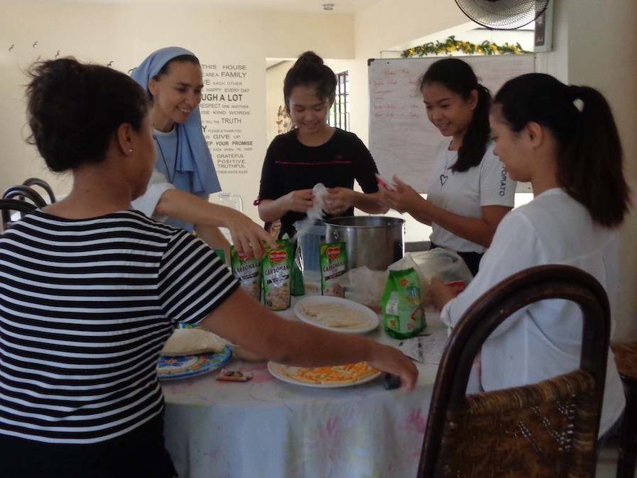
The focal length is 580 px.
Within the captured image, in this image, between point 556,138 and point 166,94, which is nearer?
point 556,138

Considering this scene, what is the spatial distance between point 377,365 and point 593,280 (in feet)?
1.40

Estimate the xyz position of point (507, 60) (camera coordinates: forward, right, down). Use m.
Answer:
(3.61, 1.17, -1.10)

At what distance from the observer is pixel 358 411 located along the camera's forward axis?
1.09 metres

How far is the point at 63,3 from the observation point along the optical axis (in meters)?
5.74

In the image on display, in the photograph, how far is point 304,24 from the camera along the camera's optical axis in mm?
6623

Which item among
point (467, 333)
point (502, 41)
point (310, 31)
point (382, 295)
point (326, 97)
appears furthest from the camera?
point (310, 31)

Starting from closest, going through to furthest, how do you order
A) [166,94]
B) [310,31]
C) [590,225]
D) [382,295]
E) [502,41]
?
1. [590,225]
2. [382,295]
3. [166,94]
4. [502,41]
5. [310,31]

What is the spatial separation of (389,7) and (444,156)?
171 inches

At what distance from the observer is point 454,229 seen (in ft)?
6.30

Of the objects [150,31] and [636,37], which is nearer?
[636,37]

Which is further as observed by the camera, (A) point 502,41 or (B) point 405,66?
(A) point 502,41

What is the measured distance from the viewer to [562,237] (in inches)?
44.7

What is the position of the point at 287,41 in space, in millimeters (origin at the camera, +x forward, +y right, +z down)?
(6581, -358, -2251)

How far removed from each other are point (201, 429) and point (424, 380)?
44 cm

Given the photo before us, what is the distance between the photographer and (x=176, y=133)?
2.09m

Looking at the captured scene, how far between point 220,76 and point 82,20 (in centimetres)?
147

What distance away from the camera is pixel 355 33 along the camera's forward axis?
6.80 m

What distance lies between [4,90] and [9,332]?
554cm

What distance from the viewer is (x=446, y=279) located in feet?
5.61

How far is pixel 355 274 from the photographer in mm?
1634

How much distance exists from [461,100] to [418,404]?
1257 mm

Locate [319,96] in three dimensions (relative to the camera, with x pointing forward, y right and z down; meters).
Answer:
(2.43, 0.00, -0.60)
